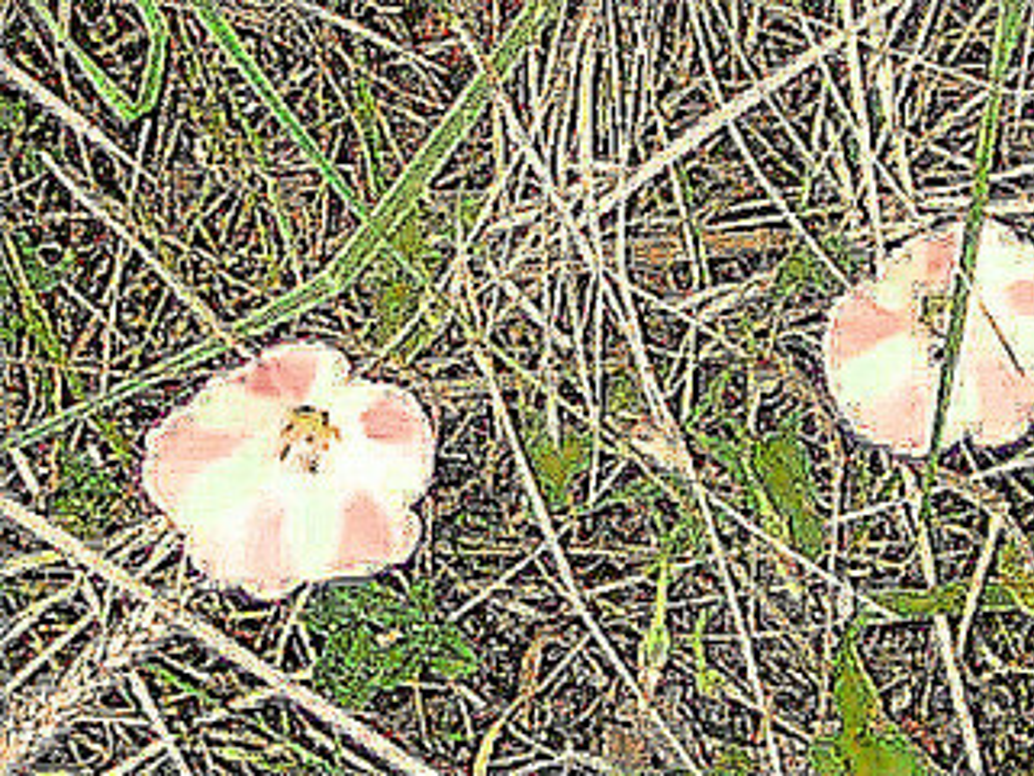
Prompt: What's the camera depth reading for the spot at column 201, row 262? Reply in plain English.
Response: Measured from the camera, the spot at column 201, row 262 is 36.0 cm away.

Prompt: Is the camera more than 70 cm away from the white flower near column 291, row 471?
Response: no

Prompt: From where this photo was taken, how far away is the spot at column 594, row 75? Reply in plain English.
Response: The spot at column 594, row 75 lies at roughly 33.4 cm from the camera.

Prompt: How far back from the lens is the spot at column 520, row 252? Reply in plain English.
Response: The spot at column 520, row 252 has a depth from the camera of 32.4 cm.

